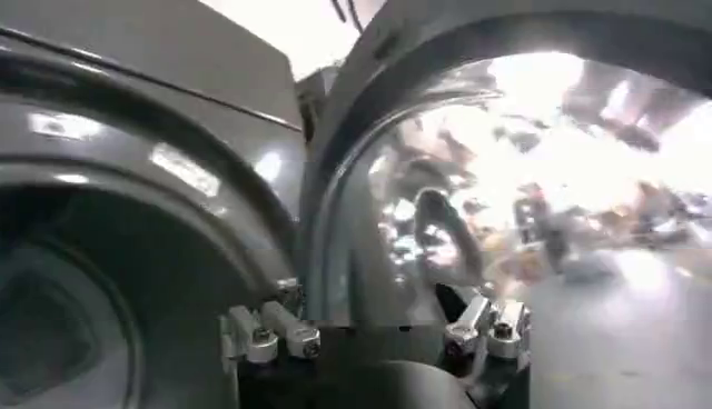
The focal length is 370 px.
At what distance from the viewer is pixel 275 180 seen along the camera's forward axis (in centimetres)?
50.1

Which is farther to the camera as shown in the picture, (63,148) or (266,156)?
(266,156)

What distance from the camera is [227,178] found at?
0.439 metres

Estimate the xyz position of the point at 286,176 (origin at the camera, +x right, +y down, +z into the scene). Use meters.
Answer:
(-0.100, -0.047, 0.522)

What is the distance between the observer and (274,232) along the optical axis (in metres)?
0.480

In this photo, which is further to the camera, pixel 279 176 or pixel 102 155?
pixel 279 176

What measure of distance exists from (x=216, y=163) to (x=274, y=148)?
103mm

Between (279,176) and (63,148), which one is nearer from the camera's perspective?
(63,148)

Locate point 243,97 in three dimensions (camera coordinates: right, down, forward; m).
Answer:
(-0.150, -0.147, 0.482)

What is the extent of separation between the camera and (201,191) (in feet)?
1.363

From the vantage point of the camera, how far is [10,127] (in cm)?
28.6

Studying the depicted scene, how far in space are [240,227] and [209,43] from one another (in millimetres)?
234

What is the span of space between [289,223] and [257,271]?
0.076 meters

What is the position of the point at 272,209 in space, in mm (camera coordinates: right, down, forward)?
(-111, 0, 480)

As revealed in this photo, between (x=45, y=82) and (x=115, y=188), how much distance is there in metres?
0.101

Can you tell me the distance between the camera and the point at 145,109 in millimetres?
371

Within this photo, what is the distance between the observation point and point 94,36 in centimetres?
34.2

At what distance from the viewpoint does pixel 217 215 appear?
429 millimetres

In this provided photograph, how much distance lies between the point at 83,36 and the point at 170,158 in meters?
0.129

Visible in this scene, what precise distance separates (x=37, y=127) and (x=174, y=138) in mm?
114

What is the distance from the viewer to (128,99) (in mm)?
358
